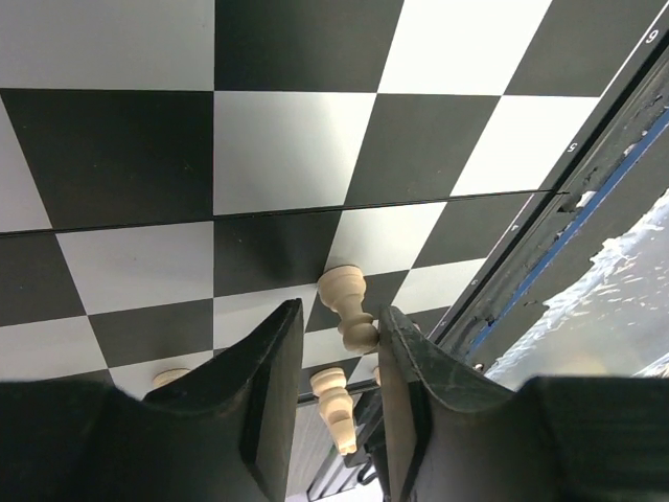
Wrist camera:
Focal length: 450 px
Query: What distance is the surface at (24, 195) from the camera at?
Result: 95mm
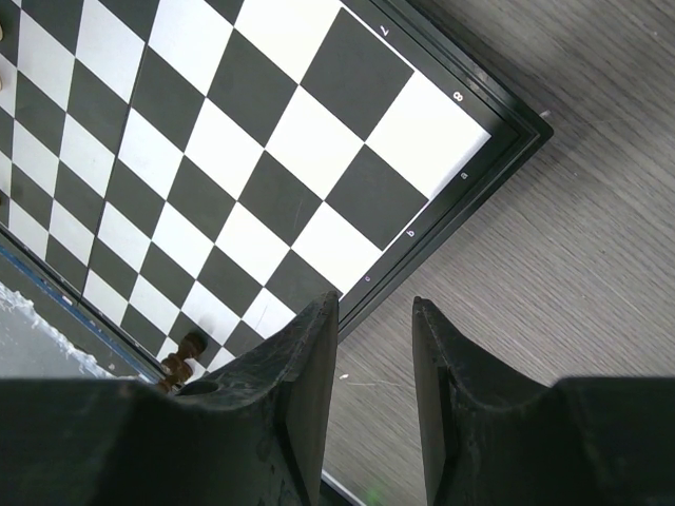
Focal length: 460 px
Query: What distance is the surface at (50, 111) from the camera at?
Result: 269mm
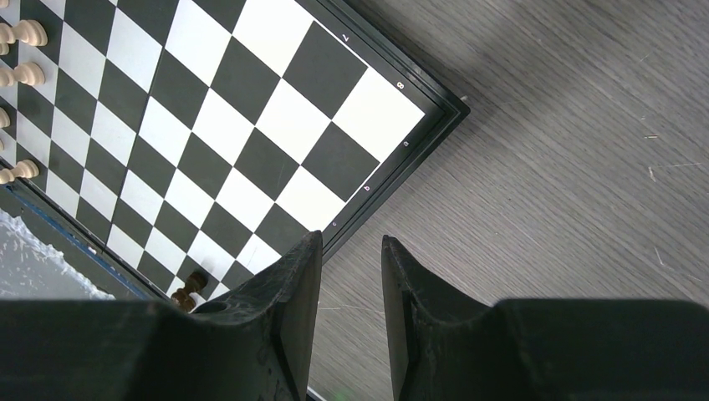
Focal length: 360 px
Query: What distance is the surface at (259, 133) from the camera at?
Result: 216mm
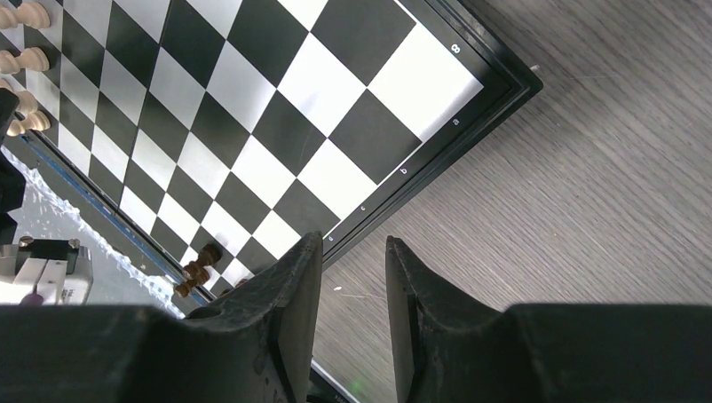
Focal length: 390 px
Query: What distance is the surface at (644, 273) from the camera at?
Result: 178mm
